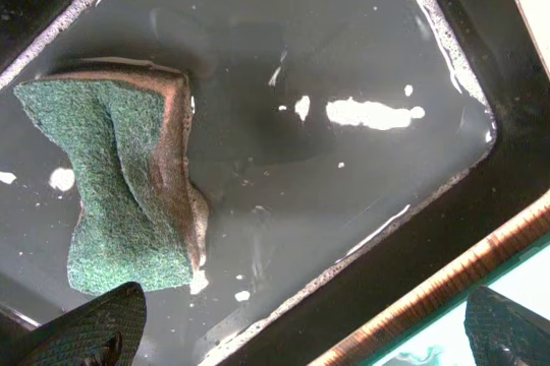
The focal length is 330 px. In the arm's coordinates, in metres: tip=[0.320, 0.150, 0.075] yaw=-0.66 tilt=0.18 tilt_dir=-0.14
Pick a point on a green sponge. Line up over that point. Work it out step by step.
Green sponge: pixel (121, 193)
Spot straight below the gripper: (279, 196)
Gap right in the image ≈ -0.065 m
Gap up in the image ≈ 0.013 m
Image right, in the arm's axes = (cos(yaw), sin(yaw)) = (cos(-0.66), sin(-0.66)) = (0.790, -0.613)
Image up, in the arm's axes = (-sin(yaw), cos(yaw)) = (0.613, 0.790)
Move = gap right × image right + gap up × image up = -0.065 × (0.790, -0.613) + 0.013 × (0.613, 0.790) = (-0.043, 0.050) m
Target = tip + move = (0.320, 0.150) + (-0.043, 0.050) = (0.277, 0.200) m
Distance to move = √((-0.043)² + 0.050²) = 0.066 m
Lined up already (within 0.02 m)? 0.066 ≥ 0.02, so no
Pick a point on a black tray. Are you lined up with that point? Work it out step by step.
Black tray: pixel (508, 132)
Spot straight below the gripper: (279, 196)
Gap right in the image ≈ 0.114 m
Gap up in the image ≈ 0.032 m
Image right, in the arm's axes = (cos(yaw), sin(yaw)) = (cos(-0.66), sin(-0.66)) = (0.790, -0.613)
Image up, in the arm's axes = (-sin(yaw), cos(yaw)) = (0.613, 0.790)
Move = gap right × image right + gap up × image up = 0.114 × (0.790, -0.613) + 0.032 × (0.613, 0.790) = (0.110, -0.045) m
Target = tip + move = (0.320, 0.150) + (0.110, -0.045) = (0.430, 0.105) m
Distance to move = √(0.110² + (-0.045)²) = 0.119 m
Lined up (within 0.02 m)? 0.119 ≥ 0.02, so no
